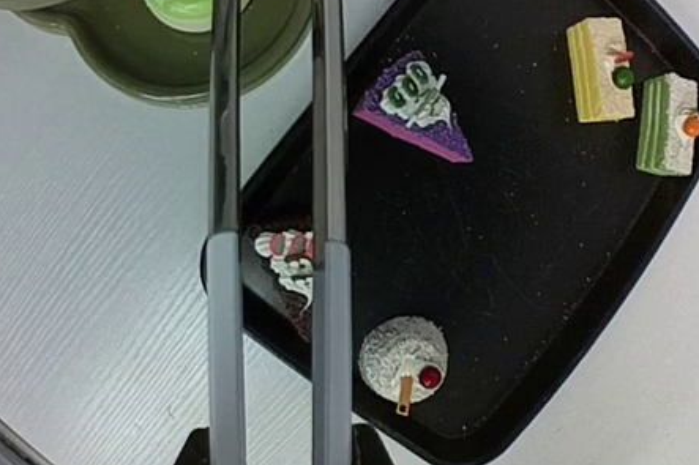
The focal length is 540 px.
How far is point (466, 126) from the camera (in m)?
0.330
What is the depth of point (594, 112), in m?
0.306
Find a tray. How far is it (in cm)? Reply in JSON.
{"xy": [521, 246], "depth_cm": 33.0}
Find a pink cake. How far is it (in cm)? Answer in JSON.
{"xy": [404, 104], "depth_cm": 29.2}
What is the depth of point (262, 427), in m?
0.332
